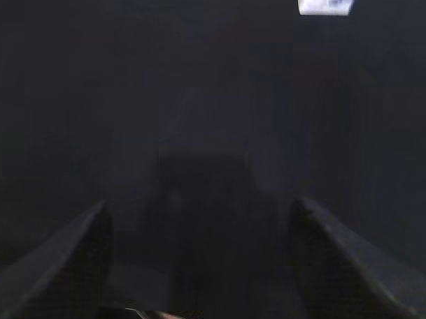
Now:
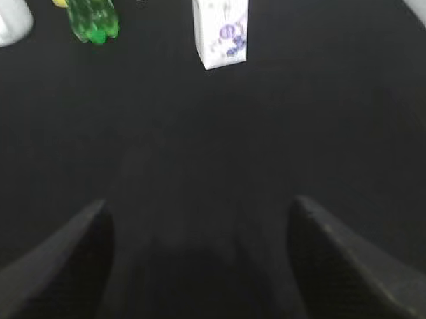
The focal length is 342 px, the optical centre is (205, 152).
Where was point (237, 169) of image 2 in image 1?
[300, 137]
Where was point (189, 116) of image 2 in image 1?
[267, 63]
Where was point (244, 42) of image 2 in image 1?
out of view
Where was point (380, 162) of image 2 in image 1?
out of view
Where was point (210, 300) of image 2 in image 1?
[238, 256]
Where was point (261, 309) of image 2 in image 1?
[282, 279]
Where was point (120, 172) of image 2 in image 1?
[182, 105]
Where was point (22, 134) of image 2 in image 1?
[94, 34]
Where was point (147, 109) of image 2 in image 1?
[224, 42]
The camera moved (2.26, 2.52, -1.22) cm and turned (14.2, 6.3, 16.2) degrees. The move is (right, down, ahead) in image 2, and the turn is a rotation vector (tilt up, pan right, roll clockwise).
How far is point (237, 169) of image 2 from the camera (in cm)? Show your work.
Same point in image 1: (300, 137)
Lens distortion: small
Without the rotation = (300, 137) rotated by (-14.2, -6.3, -16.2) degrees = (266, 200)
Disparity in y = 200 - 169 = 31 px
Pixels from centre = 200 - 152 = 48 px
Depth = (focal length · move down - pixels from centre · move ahead) / disparity = (342 · 2.52 - 48 · (-1.22)) / 31 = (861.84 - (-58.56)) / 31 = 920.4 / 31 = 29.7 cm
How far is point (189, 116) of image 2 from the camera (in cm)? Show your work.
Same point in image 1: (267, 63)
Lens distortion: small
Without the rotation = (267, 63) rotated by (-14.2, -6.3, -16.2) degrees = (213, 141)
Disparity in y = 141 - 116 = 25 px
Pixels from centre = 141 - 152 = -11 px
Depth = (focal length · move down - pixels from centre · move ahead) / disparity = (342 · 2.52 - (-11) · (-1.22)) / 25 = (861.84 - 13.42) / 25 = 848.42 / 25 = 33.9 cm
